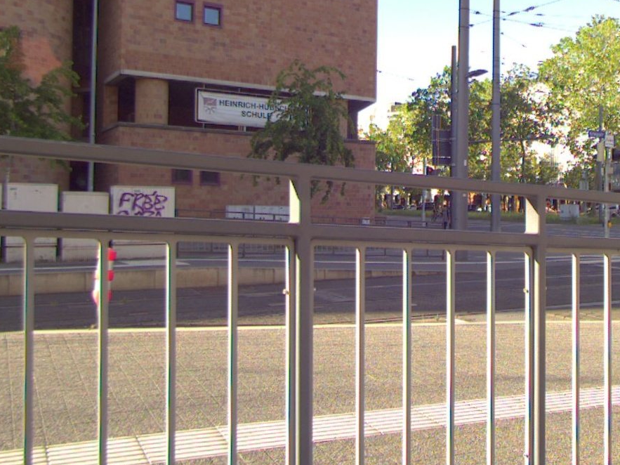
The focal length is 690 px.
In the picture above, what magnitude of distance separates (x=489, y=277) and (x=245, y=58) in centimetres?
2166

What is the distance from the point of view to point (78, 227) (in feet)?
44.4

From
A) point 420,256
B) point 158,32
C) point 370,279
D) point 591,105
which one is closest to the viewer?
point 370,279

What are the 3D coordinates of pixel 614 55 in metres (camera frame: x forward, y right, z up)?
(63.81, 29.85, 16.61)

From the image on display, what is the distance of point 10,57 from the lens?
22397 millimetres

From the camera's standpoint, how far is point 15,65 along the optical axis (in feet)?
73.2

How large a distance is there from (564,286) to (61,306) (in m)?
7.31

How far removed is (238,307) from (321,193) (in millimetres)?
18328

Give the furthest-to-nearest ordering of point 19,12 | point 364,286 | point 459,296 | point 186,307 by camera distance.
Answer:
point 19,12, point 364,286, point 459,296, point 186,307

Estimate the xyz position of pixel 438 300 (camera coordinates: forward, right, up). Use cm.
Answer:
(940, 178, -90)

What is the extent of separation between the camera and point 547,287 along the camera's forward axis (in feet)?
35.1

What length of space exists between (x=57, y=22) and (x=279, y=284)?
21580mm

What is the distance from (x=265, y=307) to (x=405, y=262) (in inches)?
226

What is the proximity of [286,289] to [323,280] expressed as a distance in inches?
55.1

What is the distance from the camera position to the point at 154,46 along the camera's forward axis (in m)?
29.4

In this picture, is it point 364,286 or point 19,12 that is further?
point 19,12

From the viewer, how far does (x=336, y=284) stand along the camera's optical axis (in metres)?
11.4

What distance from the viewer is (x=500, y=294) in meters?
9.96

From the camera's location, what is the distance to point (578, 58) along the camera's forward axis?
2558 inches

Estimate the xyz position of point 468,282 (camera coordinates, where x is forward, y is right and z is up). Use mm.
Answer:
(11462, 2680, -805)

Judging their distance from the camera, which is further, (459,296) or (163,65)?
(163,65)

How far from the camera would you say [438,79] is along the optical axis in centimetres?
6882

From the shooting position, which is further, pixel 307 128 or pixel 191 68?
pixel 191 68
